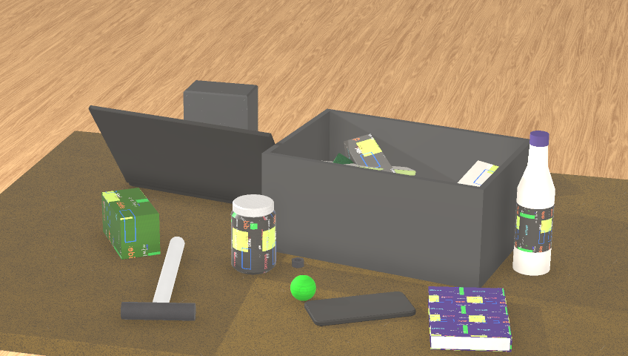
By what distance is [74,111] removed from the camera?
17.422 ft

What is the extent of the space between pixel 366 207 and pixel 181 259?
1.049 ft

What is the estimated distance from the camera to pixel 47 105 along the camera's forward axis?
5369 millimetres

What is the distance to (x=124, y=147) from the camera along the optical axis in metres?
2.761

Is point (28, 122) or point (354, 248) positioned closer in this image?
point (354, 248)

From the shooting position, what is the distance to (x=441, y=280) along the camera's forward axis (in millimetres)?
2469

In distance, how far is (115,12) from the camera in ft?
21.535

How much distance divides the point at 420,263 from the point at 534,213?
0.647ft

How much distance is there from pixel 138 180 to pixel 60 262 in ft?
1.131

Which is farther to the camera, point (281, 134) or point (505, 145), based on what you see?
point (281, 134)

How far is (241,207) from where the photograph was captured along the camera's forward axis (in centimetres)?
246.1

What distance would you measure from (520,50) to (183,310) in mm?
3934

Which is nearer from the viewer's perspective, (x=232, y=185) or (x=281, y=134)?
(x=232, y=185)

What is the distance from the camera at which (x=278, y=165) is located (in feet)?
8.294

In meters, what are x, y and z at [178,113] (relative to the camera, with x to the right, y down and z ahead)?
(-0.464, -0.221, 5.305)

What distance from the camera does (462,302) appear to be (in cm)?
235.1

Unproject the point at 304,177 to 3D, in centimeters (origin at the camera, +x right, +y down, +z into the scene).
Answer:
(-1.5, -0.1, 251.4)
